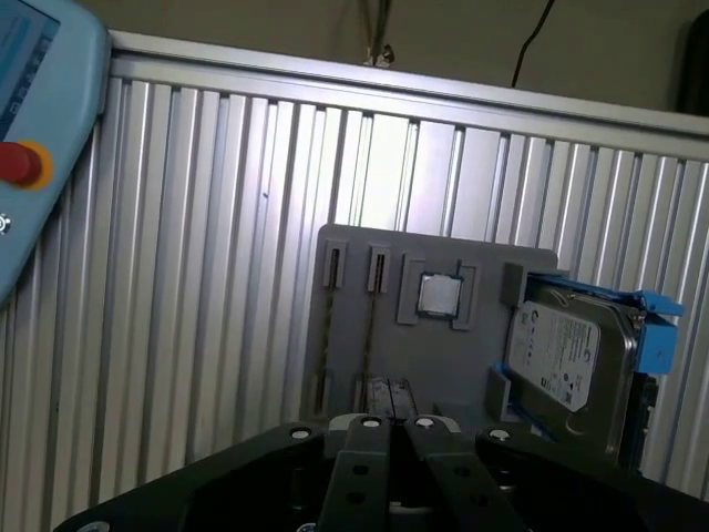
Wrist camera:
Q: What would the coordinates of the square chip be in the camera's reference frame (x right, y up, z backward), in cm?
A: (7.0, -2.2, -36.0)
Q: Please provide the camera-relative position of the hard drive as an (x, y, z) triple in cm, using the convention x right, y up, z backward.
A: (13.9, -5.8, -28.0)
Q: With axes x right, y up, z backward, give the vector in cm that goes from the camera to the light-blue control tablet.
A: (-24.4, 11.9, -32.3)
